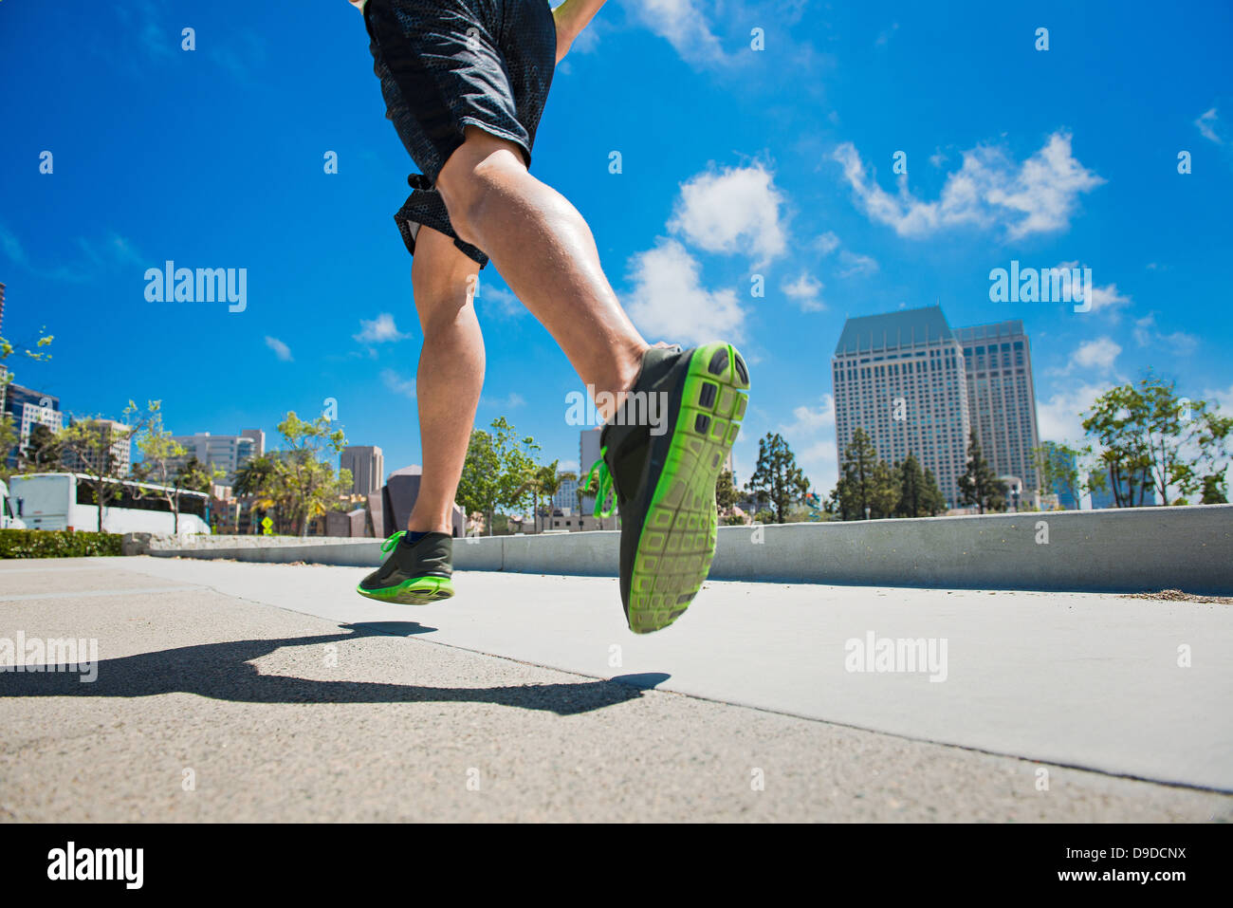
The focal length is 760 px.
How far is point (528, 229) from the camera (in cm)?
74.7
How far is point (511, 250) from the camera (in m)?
0.75
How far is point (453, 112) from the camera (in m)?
0.81
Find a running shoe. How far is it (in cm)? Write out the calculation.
Position in the image: (670, 475)
Opposite edges: (640, 633), (691, 349)
Size in the image = √((691 − 640)² + (633 − 349)²) = 289 px
Real size ≈ 27.0 cm
Distance = focal length × real size ÷ size in the image = 760 × 27.0 ÷ 289 = 71.0 cm
